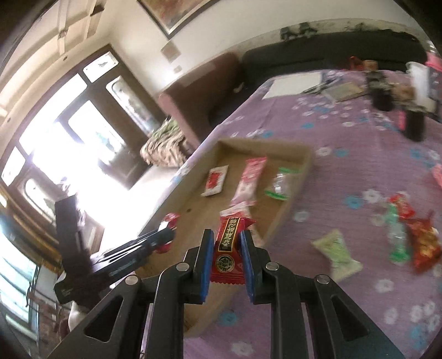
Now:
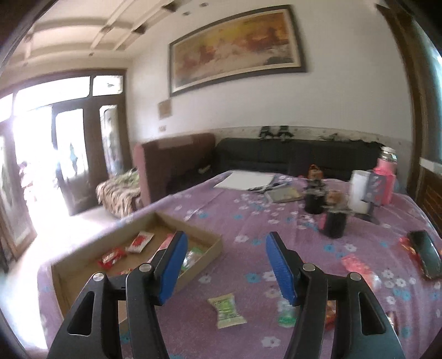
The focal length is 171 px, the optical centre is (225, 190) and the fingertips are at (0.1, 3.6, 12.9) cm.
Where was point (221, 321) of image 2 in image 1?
[335, 272]
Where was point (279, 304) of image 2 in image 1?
[390, 235]
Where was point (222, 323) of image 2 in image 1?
[337, 274]
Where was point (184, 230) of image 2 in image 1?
[262, 149]
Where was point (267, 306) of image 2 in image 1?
[378, 239]
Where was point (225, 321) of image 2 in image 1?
[339, 270]
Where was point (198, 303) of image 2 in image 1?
[301, 250]
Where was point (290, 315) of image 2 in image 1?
[402, 248]
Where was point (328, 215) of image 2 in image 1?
[406, 114]
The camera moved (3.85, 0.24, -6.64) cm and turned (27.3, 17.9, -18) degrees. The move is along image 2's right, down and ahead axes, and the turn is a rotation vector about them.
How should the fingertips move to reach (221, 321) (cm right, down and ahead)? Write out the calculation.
Match in image 1: (335, 272)
Lens distortion: noticeable, but triangulation still works here
Without the rotation = (335, 272) rotated by (-27.3, -17.9, 18) degrees = (251, 426)
Disparity in y = 426 - 321 = 105 px
Pixels from centre = 426 - 190 = 236 px
Depth = (focal length × move down - pixels from centre × move ahead) / disparity = (171 × 0.24 - 236 × (-6.64)) / 105 = (41.04 - (-1567.04)) / 105 = 1608.08 / 105 = 15.3 cm
Right of the camera ≈ -0.4 cm
Down from the camera ≈ 15.1 cm
From the fingertips = (right, down, depth) - fingertips = (-0.4, 15.1, 15.3) - (0.1, 3.6, 12.9) = (-0.5, 11.5, 2.4) cm
Between the fingers? no
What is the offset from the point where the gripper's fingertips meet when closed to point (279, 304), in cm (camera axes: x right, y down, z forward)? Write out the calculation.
Match in image 1: (390, 235)
Lens distortion: noticeable, but triangulation still works here
Without the rotation = (390, 235) rotated by (-27.3, -17.9, 18) degrees = (309, 369)
Disparity in y = 369 - 304 = 65 px
Pixels from centre = 369 - 190 = 179 px
Depth = (focal length × move down - pixels from centre × move ahead) / disparity = (171 × 0.24 - 179 × (-6.64)) / 65 = (41.04 - (-1188.56)) / 65 = 1229.6 / 65 = 18.9 cm
Right of the camera ≈ 7.5 cm
Down from the camera ≈ 15.9 cm
From the fingertips = (right, down, depth) - fingertips = (7.5, 15.9, 18.9) - (0.1, 3.6, 12.9) = (7.4, 12.3, 6.0) cm
Between the fingers? no
